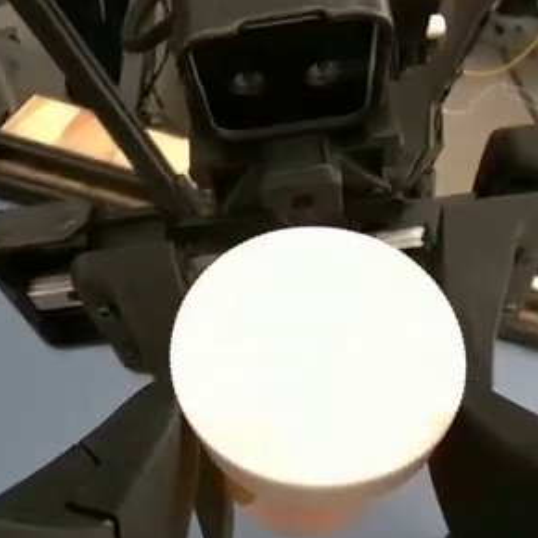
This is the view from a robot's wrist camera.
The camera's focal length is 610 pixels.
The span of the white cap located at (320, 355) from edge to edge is 0.043 metres.
